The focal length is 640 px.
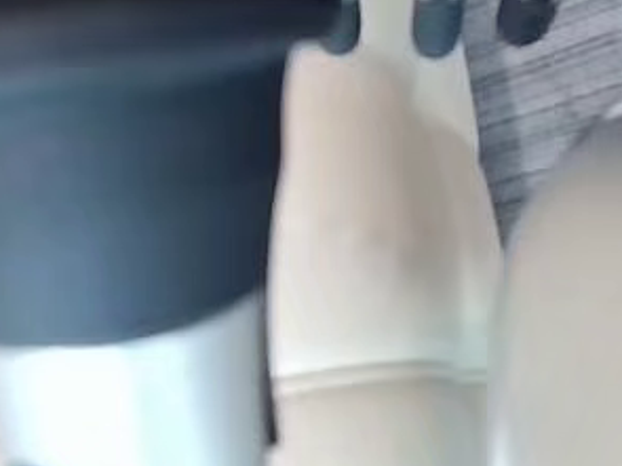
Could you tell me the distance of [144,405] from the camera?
0.213ft

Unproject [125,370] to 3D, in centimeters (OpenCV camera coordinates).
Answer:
(-1.8, 1.3, 6.3)

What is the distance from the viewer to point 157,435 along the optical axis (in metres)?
0.067

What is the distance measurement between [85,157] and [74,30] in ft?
0.034

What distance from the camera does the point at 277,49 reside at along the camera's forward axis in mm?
53

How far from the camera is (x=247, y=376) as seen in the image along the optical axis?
0.224ft

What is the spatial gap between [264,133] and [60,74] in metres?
0.018

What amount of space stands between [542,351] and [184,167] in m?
0.050

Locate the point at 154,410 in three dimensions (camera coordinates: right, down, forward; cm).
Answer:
(-1.5, 1.8, 6.5)

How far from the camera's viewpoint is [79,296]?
0.059 m

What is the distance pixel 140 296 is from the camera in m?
0.059

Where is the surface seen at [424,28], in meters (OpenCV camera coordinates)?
(0.029, -0.053, 0.161)

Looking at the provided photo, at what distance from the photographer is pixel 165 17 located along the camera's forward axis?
0.047 m

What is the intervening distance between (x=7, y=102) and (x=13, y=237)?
1.3 cm

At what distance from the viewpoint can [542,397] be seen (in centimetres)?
7.7

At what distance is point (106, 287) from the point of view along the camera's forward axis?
0.058 metres

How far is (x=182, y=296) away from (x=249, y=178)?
0.042 feet
